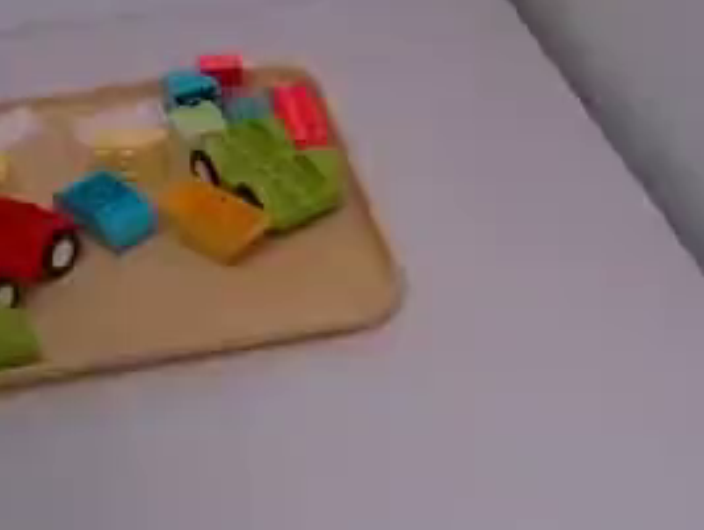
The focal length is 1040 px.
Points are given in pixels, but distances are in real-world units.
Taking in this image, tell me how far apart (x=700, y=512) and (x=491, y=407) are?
10.3 centimetres

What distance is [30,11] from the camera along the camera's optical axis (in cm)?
81.4

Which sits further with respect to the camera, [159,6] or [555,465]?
[159,6]

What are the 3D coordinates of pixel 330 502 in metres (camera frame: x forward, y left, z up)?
(0.476, 0.011, -0.106)

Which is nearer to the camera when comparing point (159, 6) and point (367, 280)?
point (367, 280)

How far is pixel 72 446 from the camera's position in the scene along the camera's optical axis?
0.50m

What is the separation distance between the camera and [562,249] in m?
0.61

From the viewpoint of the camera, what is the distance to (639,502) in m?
0.48

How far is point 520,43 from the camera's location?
0.79 m

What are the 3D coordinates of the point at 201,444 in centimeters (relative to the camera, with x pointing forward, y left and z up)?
(50.0, 7.3, -8.6)

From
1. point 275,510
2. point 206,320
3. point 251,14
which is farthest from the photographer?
point 251,14

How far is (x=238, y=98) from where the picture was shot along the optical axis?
697 mm

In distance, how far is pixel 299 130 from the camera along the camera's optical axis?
26.53 inches

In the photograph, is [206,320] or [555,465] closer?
[555,465]

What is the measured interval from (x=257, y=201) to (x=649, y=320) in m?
0.23

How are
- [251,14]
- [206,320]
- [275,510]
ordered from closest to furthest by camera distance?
[275,510]
[206,320]
[251,14]

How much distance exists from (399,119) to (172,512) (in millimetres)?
341

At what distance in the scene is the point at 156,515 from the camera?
0.47 metres

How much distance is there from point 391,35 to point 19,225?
13.81 inches

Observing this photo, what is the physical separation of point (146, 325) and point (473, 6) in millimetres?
426

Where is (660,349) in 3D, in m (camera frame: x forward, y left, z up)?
(0.552, -0.158, -0.043)

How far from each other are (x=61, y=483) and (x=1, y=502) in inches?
1.12

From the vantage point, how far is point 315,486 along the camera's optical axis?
0.48m
